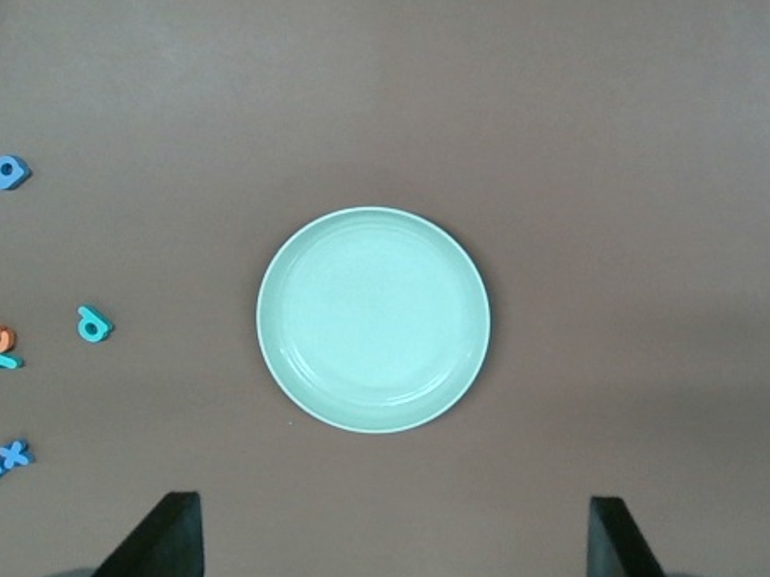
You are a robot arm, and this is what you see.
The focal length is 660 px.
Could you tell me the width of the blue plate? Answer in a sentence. Side to side, the width of the blue plate is about 19.8 cm.
